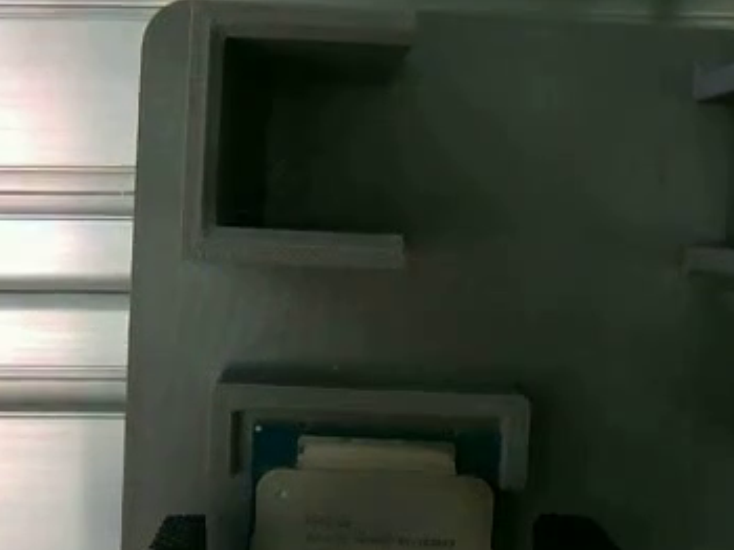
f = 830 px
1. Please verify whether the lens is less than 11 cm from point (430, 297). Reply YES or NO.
NO.
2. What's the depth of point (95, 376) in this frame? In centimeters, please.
Maybe 16.5 cm.
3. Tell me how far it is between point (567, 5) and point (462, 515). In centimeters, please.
Around 10.1 cm.
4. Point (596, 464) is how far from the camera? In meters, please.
Roughly 0.168 m from the viewpoint.
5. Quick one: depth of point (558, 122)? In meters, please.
Roughly 0.160 m from the viewpoint.
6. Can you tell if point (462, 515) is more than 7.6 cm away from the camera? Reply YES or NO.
YES.
